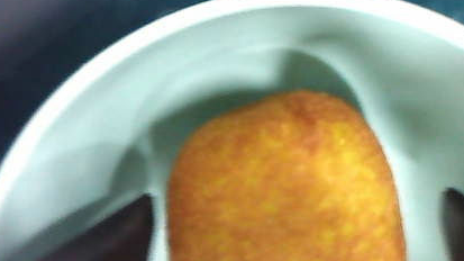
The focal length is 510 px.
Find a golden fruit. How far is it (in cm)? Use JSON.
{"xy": [284, 223], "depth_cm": 10.3}
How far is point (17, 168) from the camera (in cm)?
9.3
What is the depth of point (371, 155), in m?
0.112
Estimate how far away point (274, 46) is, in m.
0.134
